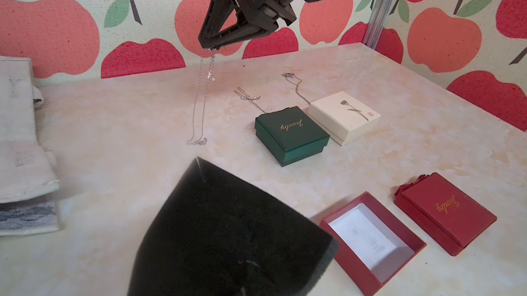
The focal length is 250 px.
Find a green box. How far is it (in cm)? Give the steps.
Pixel: (290, 135)
Edges: (274, 112), (309, 156)
Apparent size = √((309 - 274)² + (156 - 112)²) = 56 px
True size ≈ 8.7 cm
Distance = focal length × true size / apparent size = 250 × 8.7 / 56 = 38.8 cm
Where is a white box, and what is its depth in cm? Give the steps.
Pixel: (347, 119)
Edges: (326, 97), (364, 134)
Apparent size = √((364 - 326)² + (134 - 97)²) = 53 px
True size ≈ 9.0 cm
Distance = focal length × true size / apparent size = 250 × 9.0 / 53 = 42.5 cm
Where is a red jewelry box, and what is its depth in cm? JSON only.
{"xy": [379, 244], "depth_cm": 29.6}
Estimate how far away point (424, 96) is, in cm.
57.1
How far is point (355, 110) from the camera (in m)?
0.435
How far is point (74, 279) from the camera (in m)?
0.245
